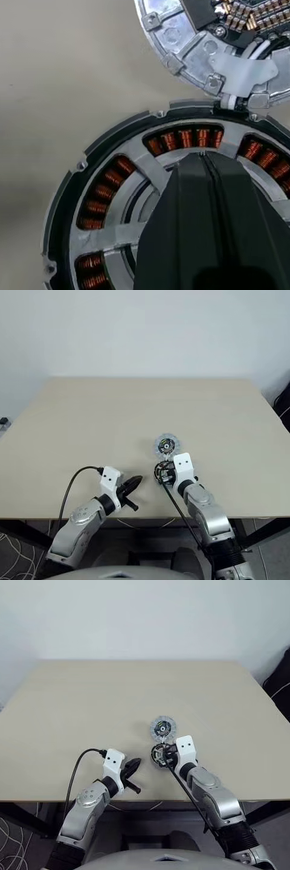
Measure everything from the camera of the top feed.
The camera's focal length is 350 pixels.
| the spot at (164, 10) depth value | 11.5 cm |
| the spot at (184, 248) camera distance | 6.1 cm |
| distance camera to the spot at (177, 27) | 11.5 cm |
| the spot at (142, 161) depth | 11.4 cm |
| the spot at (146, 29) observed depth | 11.6 cm |
